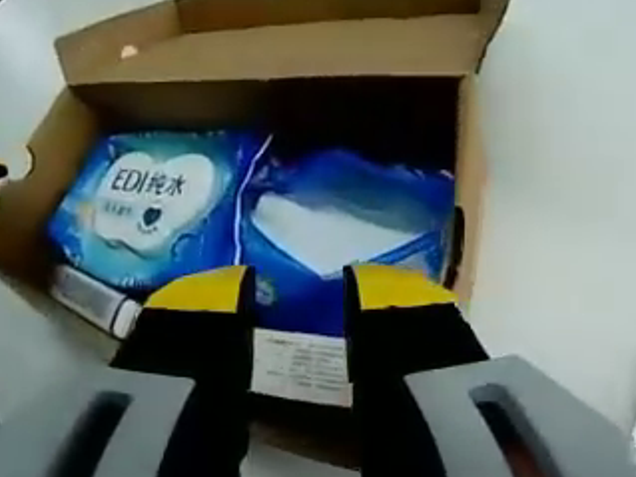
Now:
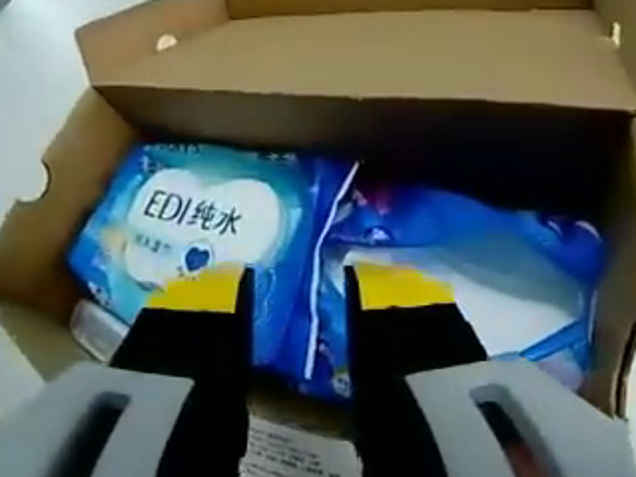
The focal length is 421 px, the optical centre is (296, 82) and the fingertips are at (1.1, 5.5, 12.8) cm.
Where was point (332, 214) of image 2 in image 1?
[251, 171]
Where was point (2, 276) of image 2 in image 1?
out of view
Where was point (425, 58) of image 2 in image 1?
[323, 55]
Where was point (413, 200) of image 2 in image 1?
[316, 162]
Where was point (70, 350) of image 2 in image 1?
[49, 305]
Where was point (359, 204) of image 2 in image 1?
[274, 166]
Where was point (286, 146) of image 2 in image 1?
[217, 125]
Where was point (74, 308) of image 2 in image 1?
[52, 270]
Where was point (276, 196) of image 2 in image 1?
[212, 165]
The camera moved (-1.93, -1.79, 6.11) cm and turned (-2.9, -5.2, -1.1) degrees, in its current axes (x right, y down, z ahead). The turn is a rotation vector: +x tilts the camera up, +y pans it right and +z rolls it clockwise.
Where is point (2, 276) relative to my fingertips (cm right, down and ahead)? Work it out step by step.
In image 1: out of view, so can't triangulate
Depth by eye ≈ 18.4 cm
Right of the camera ≈ -17.4 cm
Down from the camera ≈ 11.5 cm
Offset = (right, down, depth) - fingertips = (-17.4, 11.5, 18.4) - (1.1, 5.5, 12.8) = (-18.5, 6.0, 5.6) cm
Between the fingers? no
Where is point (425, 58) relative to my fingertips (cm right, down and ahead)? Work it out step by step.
In image 1: (323, 55)
Lens distortion: too large to triangulate
Depth by eye ≈ 17.8 cm
Right of the camera = (x - centre x) * depth / focal length = (425 - 296) * 17.8 / 421 = 5.5 cm
Down from the camera = (y - centre y) * depth / focal length = (58 - 82) * 17.8 / 421 = -1.0 cm
Offset = (right, down, depth) - fingertips = (5.5, -1.0, 17.8) - (1.1, 5.5, 12.8) = (4.4, -6.5, 5.0) cm
Between the fingers? no
